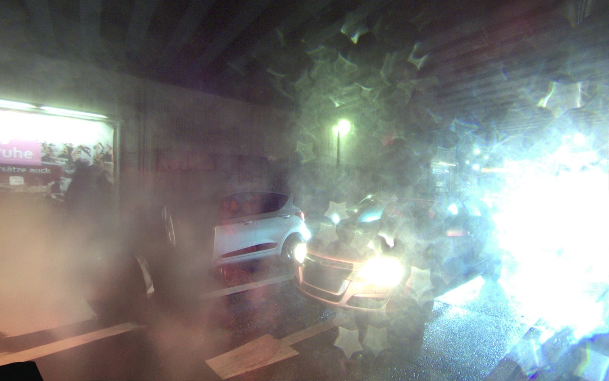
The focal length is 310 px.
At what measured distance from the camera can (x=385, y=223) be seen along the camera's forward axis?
18.8 ft

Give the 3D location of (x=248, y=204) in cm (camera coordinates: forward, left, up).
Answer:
(592, 98, -33)

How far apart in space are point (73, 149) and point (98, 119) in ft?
3.60

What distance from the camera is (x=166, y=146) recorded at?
1075 cm

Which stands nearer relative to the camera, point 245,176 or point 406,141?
point 245,176

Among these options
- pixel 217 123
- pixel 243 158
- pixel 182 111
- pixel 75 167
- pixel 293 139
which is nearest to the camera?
pixel 75 167

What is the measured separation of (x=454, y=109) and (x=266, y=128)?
930 cm

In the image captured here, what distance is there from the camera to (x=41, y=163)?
333 inches

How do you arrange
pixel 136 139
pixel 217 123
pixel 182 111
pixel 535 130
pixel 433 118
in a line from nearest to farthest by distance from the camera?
pixel 136 139 < pixel 182 111 < pixel 217 123 < pixel 433 118 < pixel 535 130

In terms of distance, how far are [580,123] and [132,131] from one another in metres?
23.3

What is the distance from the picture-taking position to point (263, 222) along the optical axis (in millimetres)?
5906

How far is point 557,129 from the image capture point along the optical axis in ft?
64.6

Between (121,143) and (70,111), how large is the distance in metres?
1.52

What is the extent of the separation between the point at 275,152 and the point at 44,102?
7915 mm

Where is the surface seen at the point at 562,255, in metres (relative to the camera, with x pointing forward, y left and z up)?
(7.31, -6.09, -1.53)

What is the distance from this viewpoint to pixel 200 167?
11572mm

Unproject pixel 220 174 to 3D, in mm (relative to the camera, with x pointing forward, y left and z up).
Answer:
(12119, 3075, 472)

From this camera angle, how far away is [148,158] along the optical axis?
34.1 feet

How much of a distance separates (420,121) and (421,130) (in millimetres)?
2161

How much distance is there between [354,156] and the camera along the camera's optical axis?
17.6 meters

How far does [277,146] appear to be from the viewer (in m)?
13.9

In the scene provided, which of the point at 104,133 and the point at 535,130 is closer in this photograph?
the point at 104,133

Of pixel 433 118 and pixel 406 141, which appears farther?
pixel 406 141
